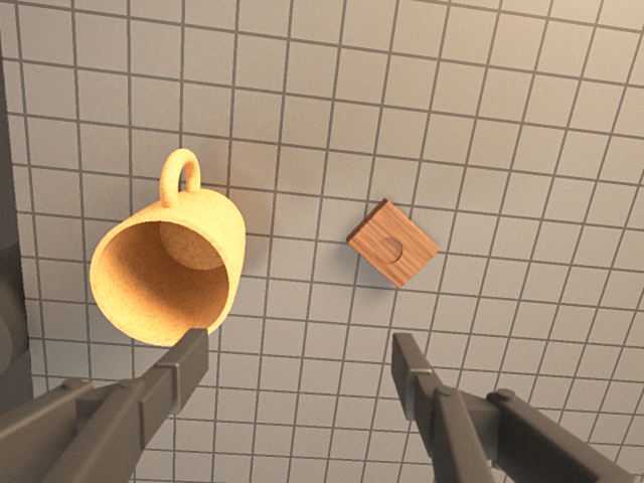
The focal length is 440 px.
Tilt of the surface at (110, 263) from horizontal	89 degrees
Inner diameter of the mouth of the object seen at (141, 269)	8cm
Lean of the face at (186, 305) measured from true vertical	3 degrees
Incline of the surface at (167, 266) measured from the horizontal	84 degrees
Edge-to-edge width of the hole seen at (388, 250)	2cm
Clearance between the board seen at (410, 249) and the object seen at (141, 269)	8cm
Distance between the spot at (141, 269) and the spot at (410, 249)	21cm
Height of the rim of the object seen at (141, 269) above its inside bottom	10cm
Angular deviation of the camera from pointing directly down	18 degrees
